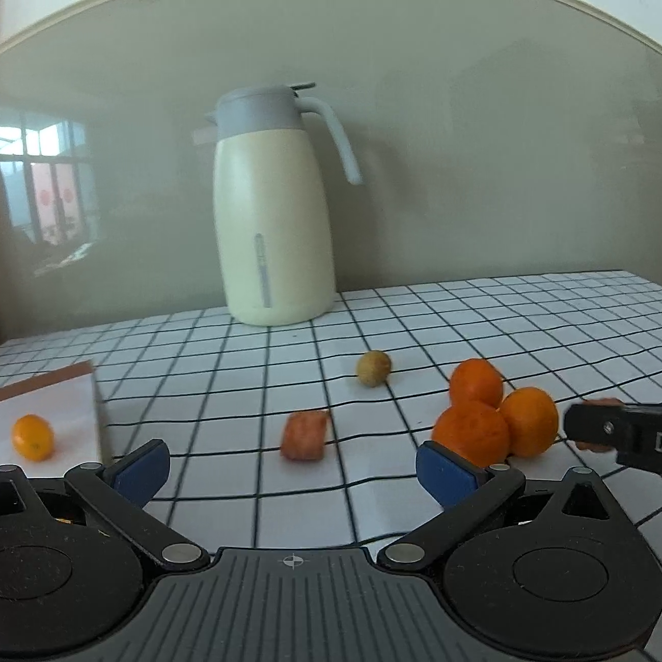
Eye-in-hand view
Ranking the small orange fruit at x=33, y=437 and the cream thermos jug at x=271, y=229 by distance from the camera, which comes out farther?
the cream thermos jug
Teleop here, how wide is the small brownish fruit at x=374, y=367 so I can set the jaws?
approx. 2.7 cm
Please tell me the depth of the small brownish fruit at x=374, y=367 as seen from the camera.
approx. 27.1 cm
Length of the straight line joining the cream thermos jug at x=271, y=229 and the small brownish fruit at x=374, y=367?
approx. 18.9 cm
